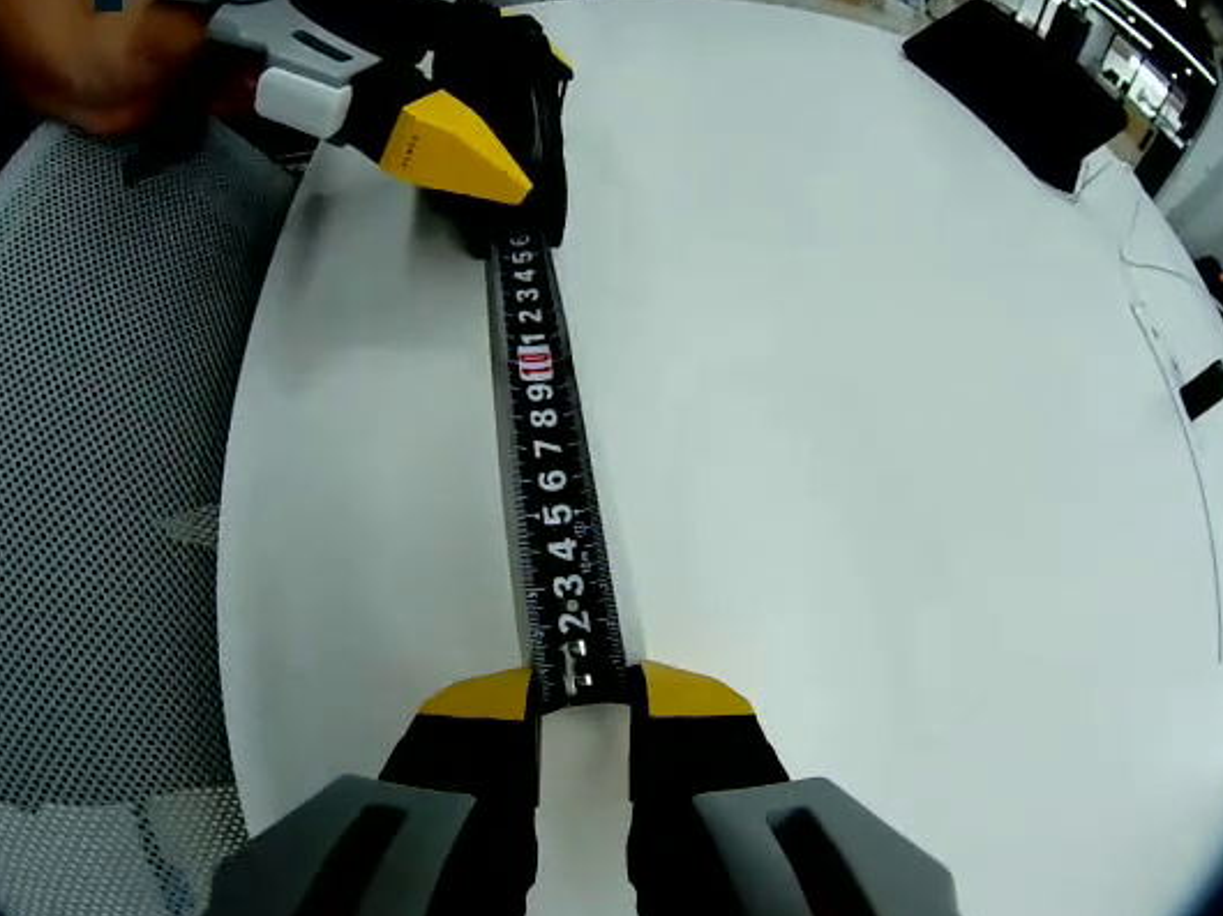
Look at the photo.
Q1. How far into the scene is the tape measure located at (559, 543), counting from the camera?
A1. Its depth is about 120 mm.

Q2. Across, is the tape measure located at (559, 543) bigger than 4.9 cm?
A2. No.

